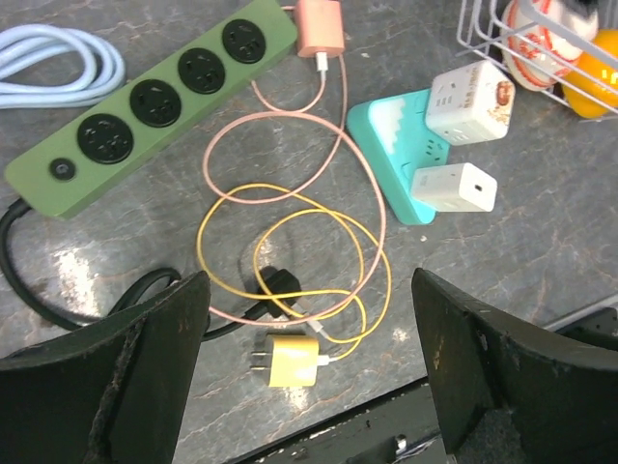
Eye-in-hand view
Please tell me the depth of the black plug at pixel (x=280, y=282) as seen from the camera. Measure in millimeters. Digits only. 317
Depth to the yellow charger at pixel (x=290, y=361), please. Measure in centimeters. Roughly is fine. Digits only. 33
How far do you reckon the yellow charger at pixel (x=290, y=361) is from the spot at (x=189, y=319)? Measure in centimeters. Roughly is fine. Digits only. 22
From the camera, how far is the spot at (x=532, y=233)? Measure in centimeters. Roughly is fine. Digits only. 49
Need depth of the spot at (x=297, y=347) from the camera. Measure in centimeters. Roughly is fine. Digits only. 33
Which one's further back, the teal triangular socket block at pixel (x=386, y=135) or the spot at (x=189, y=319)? teal triangular socket block at pixel (x=386, y=135)
